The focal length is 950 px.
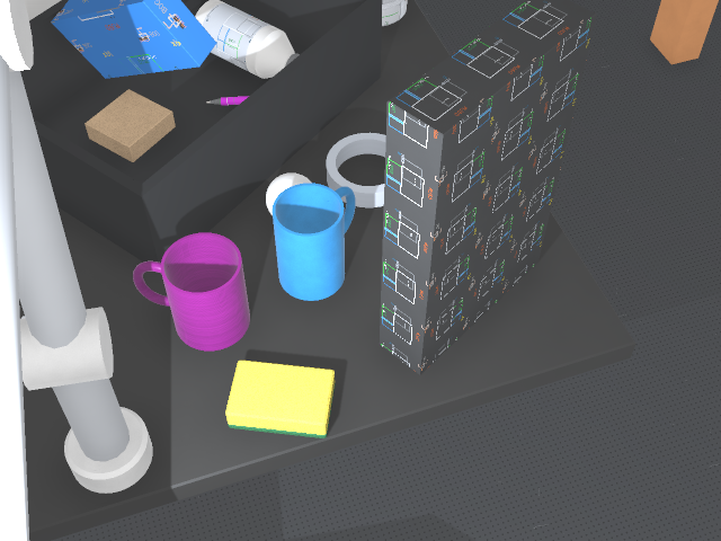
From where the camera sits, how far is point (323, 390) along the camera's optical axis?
893mm

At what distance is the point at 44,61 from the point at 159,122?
15.5cm

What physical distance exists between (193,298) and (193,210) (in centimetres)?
15.3

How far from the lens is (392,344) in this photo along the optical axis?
93.7 cm

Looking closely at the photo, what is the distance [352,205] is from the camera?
39.39 inches

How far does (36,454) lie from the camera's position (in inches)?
34.66

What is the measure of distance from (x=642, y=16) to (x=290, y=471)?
5.571 ft

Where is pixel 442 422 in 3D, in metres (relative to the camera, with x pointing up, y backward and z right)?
(-0.300, -1.878, 0.162)

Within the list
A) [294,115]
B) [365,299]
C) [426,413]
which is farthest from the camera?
[294,115]

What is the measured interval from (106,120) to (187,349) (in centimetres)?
33.3

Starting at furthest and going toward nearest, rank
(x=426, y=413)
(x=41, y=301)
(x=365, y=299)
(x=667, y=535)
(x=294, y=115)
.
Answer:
(x=667, y=535)
(x=294, y=115)
(x=365, y=299)
(x=426, y=413)
(x=41, y=301)

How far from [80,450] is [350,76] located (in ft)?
1.81

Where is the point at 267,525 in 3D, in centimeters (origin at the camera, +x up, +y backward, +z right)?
(-46.8, -174.2, -17.1)

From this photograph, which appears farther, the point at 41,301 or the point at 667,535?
the point at 667,535

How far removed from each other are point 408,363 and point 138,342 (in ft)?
0.90

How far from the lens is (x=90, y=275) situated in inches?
39.87

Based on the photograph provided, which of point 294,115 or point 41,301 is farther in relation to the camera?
point 294,115

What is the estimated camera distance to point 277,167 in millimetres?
1110

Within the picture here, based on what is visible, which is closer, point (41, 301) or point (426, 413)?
point (41, 301)

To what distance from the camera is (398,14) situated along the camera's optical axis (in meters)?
1.27

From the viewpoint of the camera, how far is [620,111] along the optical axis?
2.45 metres

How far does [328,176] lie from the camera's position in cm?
108.1

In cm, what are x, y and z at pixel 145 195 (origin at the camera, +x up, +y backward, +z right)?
(7.3, -92.5, -20.9)
